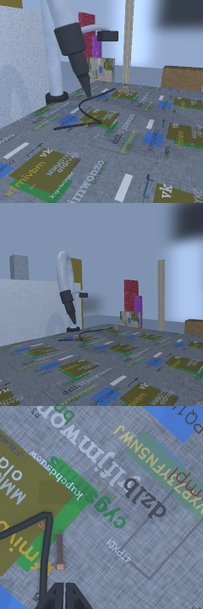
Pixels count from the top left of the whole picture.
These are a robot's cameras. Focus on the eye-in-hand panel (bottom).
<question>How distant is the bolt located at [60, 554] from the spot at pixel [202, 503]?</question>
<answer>Approximately 13.7 cm</answer>
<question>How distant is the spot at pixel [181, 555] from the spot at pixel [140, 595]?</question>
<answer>Approximately 5.3 cm</answer>
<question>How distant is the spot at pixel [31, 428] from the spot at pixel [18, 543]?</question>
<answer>Approximately 10.4 cm</answer>
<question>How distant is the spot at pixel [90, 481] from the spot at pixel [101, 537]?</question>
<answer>Approximately 5.1 cm</answer>
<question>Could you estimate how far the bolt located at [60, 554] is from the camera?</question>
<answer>Approximately 21.4 cm</answer>
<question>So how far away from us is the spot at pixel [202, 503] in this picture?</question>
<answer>Approximately 24.0 cm</answer>
